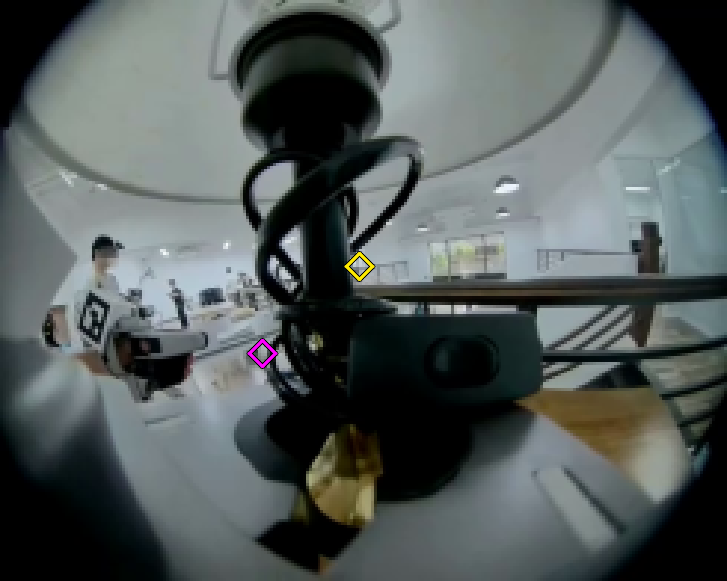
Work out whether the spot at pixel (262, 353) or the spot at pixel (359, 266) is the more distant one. The spot at pixel (359, 266).
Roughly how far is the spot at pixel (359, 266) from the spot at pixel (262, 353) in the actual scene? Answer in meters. Around 4.9 metres.
